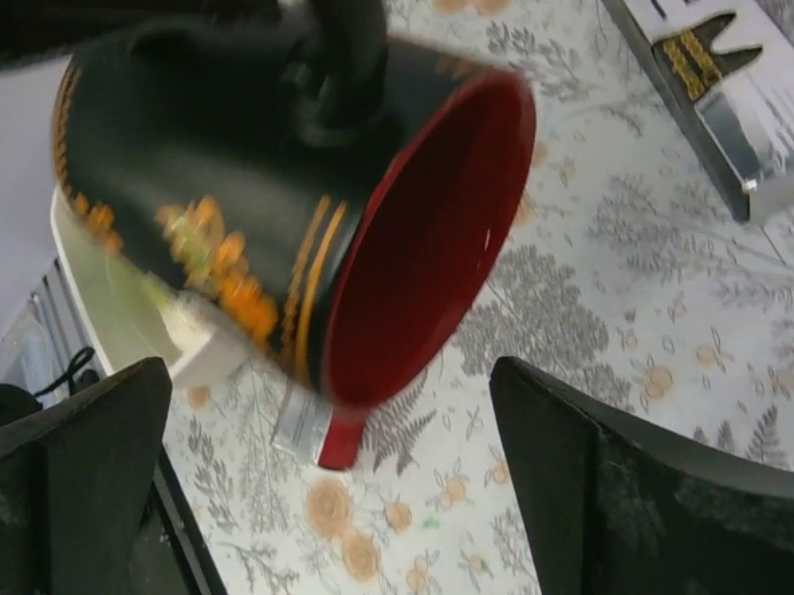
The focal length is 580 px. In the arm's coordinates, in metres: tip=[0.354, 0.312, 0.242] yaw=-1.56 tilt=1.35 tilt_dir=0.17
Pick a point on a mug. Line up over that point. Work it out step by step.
Mug: at (268, 196)
Going straight down, the gripper lands at: (329, 368)
Gap right in the image ≈ 0.010 m (measured parallel to the ground, though from here the point appears left of the landing spot)
Gap up in the image ≈ 0.030 m
Image right, in the arm's axes = (cos(yaw), sin(yaw)) = (cos(-1.56), sin(-1.56)) = (0.011, -1.000)
Image up, in the arm's axes = (-sin(yaw), cos(yaw)) = (1.000, 0.011)
Move = gap right × image right + gap up × image up = 0.010 × (0.011, -1.000) + 0.030 × (1.000, 0.011) = (0.030, -0.010) m
New position = tip + move = (0.354, 0.312) + (0.030, -0.010) = (0.384, 0.302) m
Length of the move = √(0.030² + (-0.010)²) = 0.032 m
Lined up before the move (within 0.02 m)? 0.032 ≥ 0.02, so no
